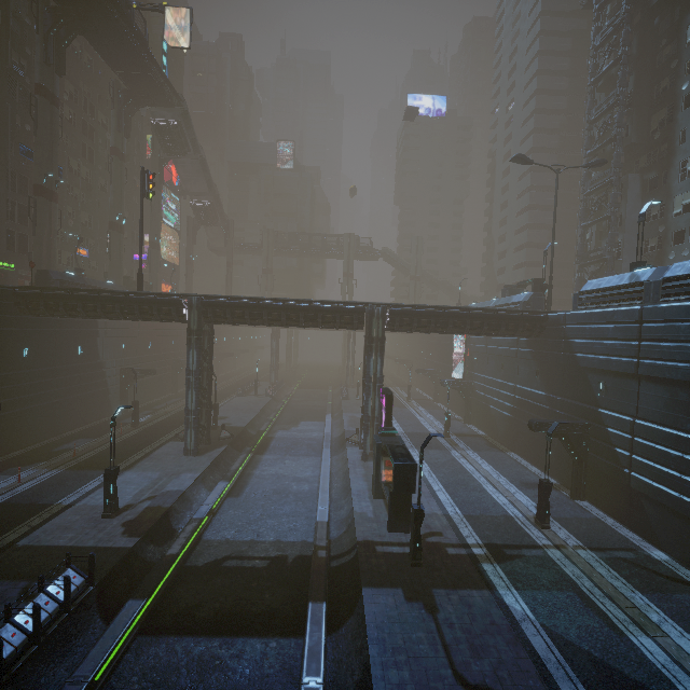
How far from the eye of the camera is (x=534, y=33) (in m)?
55.8

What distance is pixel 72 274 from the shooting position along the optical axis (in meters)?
33.1

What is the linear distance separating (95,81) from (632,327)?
68.2 meters

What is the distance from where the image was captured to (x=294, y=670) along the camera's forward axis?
36.6ft

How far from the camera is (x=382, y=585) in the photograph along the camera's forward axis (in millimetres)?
13547

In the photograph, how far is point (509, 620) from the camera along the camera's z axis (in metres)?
12.1

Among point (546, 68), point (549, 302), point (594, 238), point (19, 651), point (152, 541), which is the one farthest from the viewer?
point (546, 68)

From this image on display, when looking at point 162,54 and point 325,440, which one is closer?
point 325,440

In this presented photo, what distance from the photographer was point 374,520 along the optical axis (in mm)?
18297

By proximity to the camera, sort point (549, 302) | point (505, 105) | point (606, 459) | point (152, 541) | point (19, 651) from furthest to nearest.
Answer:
point (505, 105), point (549, 302), point (606, 459), point (152, 541), point (19, 651)

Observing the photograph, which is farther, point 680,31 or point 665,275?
point 680,31

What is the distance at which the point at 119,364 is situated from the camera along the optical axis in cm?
3741

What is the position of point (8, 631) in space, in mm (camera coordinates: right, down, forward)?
(-9949, 8452, 10188)

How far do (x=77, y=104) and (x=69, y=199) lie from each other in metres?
12.8

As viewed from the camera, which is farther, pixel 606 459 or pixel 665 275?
pixel 606 459

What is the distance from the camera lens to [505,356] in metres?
32.4

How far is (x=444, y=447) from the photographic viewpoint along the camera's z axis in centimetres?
3070

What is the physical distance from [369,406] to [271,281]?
50282 millimetres

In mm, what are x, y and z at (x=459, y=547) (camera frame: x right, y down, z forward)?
(5413, 9531, 16266)

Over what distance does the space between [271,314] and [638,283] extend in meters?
22.5

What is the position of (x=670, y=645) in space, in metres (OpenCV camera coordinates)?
(10.74, 9.92, 11.40)

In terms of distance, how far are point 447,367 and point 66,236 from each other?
5189 centimetres

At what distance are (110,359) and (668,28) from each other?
63.8 metres
